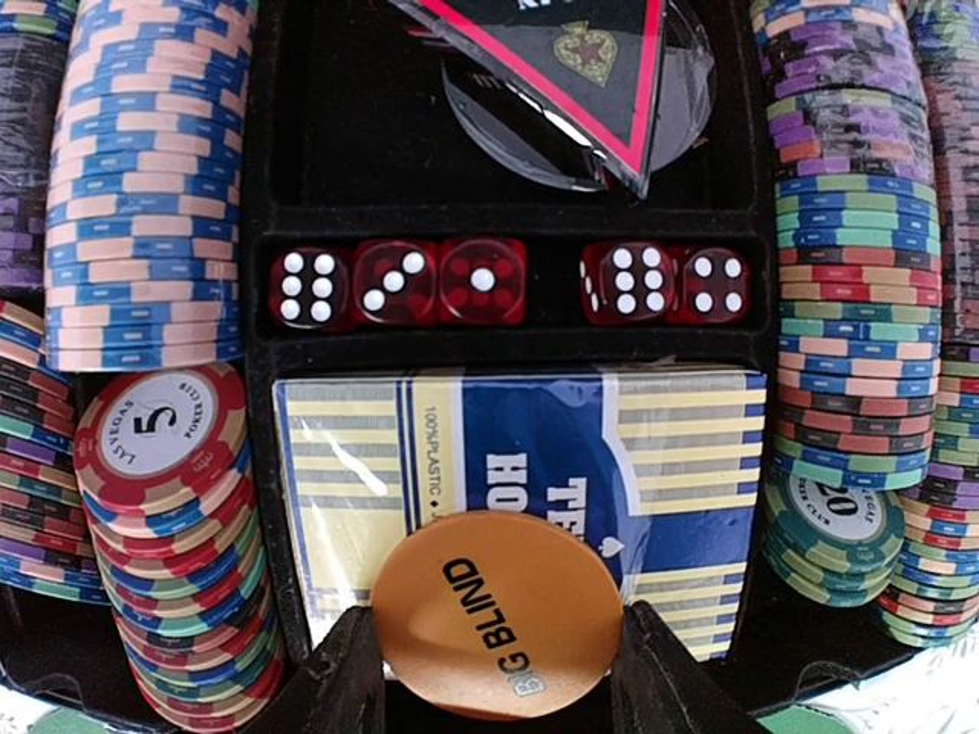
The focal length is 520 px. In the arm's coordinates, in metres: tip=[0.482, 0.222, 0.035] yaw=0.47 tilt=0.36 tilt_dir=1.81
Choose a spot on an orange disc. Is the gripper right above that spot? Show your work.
Orange disc: pixel (497, 610)
Going straight down, the gripper lands at: (499, 631)
Error right in the image ≈ -0.001 m
Error up in the image ≈ 0.007 m
Image right, in the arm's axes = (cos(yaw), sin(yaw)) = (cos(0.47), sin(0.47)) = (0.892, 0.453)
Image up, in the arm's axes = (-sin(yaw), cos(yaw)) = (-0.453, 0.892)
Move = error right · image right + error up · image up = -0.001 · (0.892, 0.453) + 0.007 · (-0.453, 0.892) = (-0.004, 0.006) m
Target = tip + move = (0.482, 0.222) + (-0.004, 0.006) = (0.478, 0.228) m
Distance to move = √((-0.004)² + 0.006²) = 0.007 m
Lined up (within 0.02 m)? 0.007 < 0.02, so yes
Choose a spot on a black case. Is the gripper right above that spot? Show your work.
Black case: pixel (358, 153)
Going straight down, the gripper lands at: (499, 631)
Error right in the image ≈ -0.026 m
Error up in the image ≈ 0.096 m
Image right, in the arm's axes = (cos(yaw), sin(yaw)) = (cos(0.47), sin(0.47)) = (0.892, 0.453)
Image up, in the arm's axes = (-sin(yaw), cos(yaw)) = (-0.453, 0.892)
Move = error right · image right + error up · image up = -0.026 · (0.892, 0.453) + 0.096 · (-0.453, 0.892) = (-0.067, 0.074) m
Target = tip + move = (0.482, 0.222) + (-0.067, 0.074) = (0.415, 0.296) m
Distance to move = √((-0.067)² + 0.074²) = 0.100 m
Lined up (within 0.02 m)? 0.100 ≥ 0.02, so no
